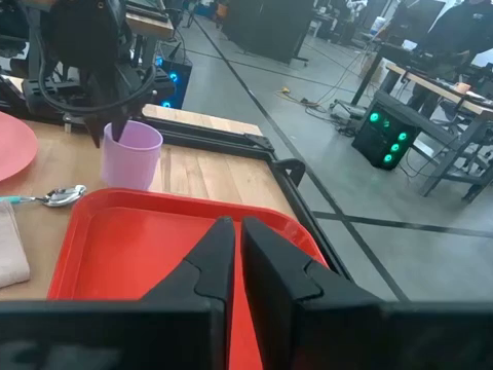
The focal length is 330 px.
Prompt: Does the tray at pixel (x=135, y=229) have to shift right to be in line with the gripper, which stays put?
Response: yes

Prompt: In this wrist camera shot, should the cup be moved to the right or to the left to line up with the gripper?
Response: right

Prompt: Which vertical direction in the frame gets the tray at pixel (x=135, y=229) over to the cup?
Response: up

